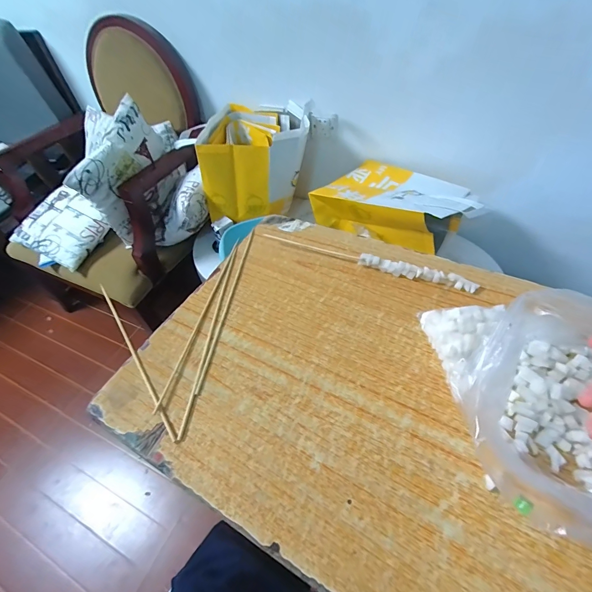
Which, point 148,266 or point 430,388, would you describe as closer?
point 430,388

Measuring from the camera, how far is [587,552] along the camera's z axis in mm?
259

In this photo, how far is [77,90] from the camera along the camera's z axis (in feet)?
4.88

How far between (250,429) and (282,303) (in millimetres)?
170

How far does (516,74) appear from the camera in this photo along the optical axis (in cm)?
79.0

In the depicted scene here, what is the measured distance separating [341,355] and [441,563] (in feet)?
0.66

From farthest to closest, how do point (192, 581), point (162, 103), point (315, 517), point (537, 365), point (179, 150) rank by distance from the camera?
point (162, 103) → point (179, 150) → point (192, 581) → point (537, 365) → point (315, 517)

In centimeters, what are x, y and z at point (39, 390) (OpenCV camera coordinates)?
(-100.9, 37.2, 129.8)

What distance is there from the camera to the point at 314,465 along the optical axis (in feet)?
1.03

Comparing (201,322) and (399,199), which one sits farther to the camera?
(399,199)

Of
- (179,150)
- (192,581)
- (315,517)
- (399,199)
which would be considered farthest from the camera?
(179,150)

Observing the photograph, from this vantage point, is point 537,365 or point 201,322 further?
point 201,322

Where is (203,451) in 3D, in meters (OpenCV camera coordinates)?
(-0.094, 0.157, 0.334)

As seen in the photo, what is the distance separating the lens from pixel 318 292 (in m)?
0.45

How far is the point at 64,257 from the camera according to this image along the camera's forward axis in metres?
1.06

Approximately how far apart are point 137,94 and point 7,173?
608 millimetres

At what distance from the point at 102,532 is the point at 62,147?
1.44 m

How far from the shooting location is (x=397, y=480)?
301mm

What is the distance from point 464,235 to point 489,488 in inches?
37.03

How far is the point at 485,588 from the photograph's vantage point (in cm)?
25.0

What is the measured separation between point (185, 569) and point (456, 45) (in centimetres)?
116.2

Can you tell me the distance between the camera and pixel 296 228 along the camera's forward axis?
1.823ft

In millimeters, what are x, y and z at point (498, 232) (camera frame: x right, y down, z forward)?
(627, -196, 1023)
